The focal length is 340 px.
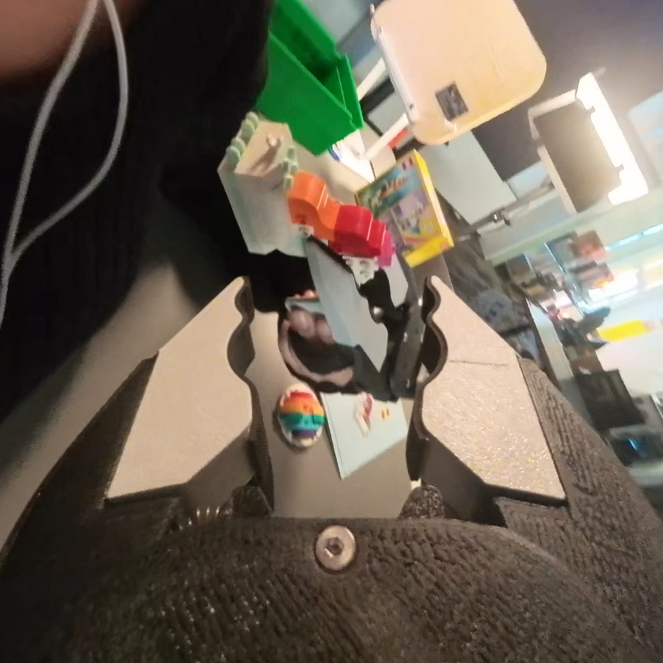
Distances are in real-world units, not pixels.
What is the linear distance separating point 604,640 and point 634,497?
0.028 metres

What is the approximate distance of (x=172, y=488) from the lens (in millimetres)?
65

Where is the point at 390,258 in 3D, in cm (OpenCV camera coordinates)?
(2.9, -3.7, 16.6)

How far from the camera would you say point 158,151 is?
7.39 inches

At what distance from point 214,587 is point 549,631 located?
43 mm

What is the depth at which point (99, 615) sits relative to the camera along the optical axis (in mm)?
47

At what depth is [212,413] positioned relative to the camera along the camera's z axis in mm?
78

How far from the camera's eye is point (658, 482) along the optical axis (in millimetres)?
1643

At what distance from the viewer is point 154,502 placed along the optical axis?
0.208 feet

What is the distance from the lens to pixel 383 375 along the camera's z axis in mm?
232

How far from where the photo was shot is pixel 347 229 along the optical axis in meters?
0.152

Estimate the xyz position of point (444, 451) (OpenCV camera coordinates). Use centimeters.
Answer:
(2.2, 2.3, 6.9)

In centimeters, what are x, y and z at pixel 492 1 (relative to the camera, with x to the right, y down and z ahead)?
(29.4, -60.3, 57.8)

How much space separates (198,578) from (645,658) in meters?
0.057

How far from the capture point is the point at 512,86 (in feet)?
1.844
